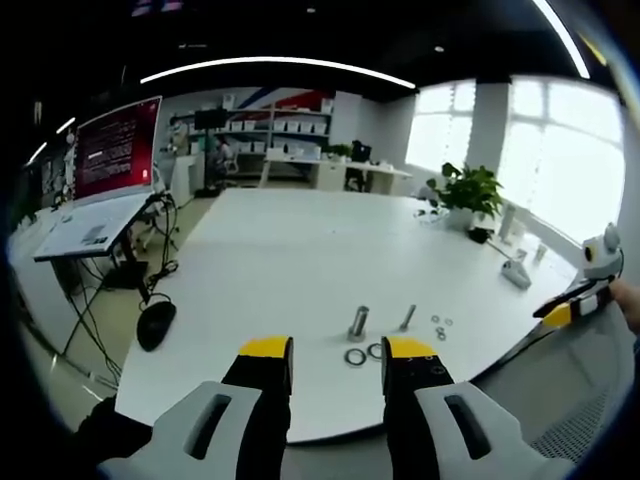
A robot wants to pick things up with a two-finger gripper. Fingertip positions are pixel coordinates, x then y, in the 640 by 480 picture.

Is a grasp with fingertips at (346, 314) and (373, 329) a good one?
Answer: Yes

